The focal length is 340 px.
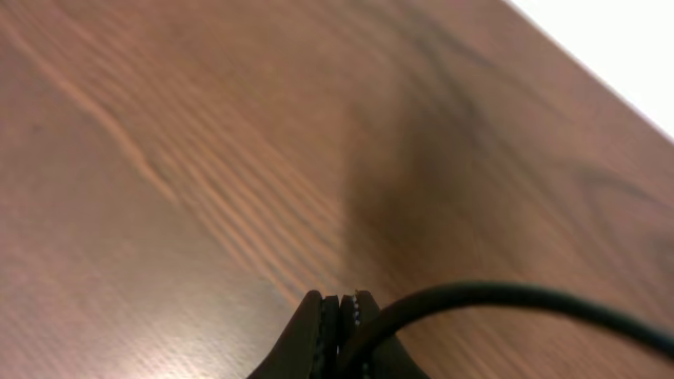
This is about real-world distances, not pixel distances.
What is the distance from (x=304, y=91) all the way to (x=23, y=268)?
23.4cm

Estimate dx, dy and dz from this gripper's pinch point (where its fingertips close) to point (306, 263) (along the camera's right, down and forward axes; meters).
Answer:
(-0.023, 0.021, 0.156)

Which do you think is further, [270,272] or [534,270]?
[534,270]

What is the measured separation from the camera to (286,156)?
0.881ft

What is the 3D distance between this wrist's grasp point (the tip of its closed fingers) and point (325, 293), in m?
0.159

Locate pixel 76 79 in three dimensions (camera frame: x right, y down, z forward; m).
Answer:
(-0.203, -0.085, 0.261)

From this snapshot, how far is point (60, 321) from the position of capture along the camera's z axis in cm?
22.2

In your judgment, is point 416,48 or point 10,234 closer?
point 10,234

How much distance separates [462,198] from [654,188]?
0.611 ft

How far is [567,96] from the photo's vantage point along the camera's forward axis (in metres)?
0.318

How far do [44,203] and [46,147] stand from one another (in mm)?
42

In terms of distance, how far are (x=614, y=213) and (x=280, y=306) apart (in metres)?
0.293

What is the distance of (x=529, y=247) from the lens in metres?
0.277

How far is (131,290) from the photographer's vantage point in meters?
0.232

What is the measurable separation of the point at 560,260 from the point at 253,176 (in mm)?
257

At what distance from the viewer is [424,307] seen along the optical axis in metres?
0.251

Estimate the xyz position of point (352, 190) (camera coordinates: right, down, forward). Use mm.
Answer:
(10, 0, 269)

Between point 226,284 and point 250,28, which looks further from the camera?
point 250,28

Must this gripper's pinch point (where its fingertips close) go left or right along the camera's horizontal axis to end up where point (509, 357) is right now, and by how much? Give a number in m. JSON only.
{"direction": "right", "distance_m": 0.128}

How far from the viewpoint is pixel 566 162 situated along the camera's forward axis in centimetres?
30.1

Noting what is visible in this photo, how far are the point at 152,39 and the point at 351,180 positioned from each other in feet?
0.654

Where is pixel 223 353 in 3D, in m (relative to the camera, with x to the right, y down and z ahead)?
(-0.079, 0.111, 0.230)

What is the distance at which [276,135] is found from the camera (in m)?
0.271

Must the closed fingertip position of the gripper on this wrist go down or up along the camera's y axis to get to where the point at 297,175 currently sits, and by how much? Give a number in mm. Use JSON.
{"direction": "up", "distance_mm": 45}

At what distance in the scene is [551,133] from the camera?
12.04 inches
